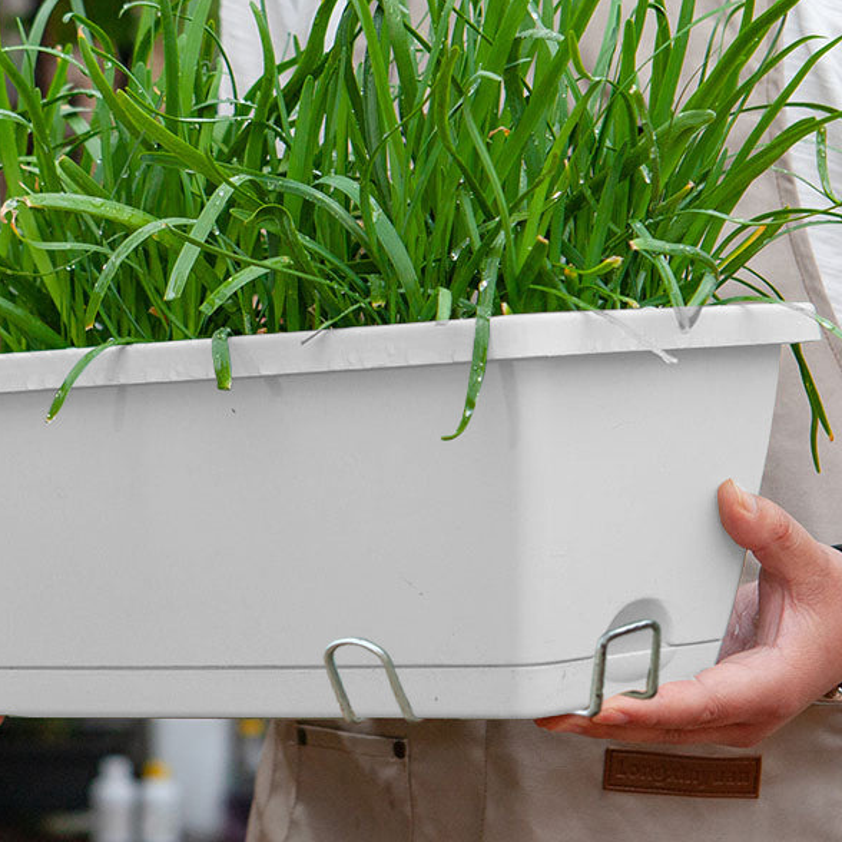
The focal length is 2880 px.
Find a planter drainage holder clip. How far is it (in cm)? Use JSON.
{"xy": [605, 665], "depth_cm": 113.2}
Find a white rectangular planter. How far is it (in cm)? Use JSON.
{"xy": [282, 514], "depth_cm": 113.3}
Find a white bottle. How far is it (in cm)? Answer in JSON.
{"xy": [113, 806], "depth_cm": 438.9}
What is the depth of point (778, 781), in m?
1.364
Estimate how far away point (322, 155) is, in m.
1.148
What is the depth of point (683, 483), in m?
1.143
